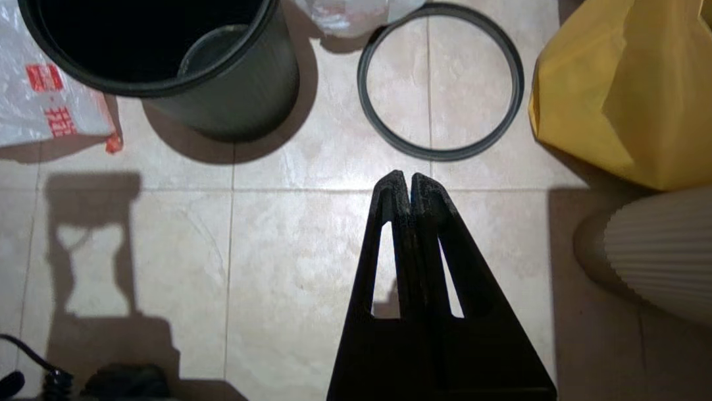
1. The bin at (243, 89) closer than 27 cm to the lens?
no
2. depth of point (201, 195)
66.1 cm
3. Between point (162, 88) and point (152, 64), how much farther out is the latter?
21.7 cm
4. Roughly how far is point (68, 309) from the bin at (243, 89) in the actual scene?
45.2 cm
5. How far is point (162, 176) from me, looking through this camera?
66.8 cm
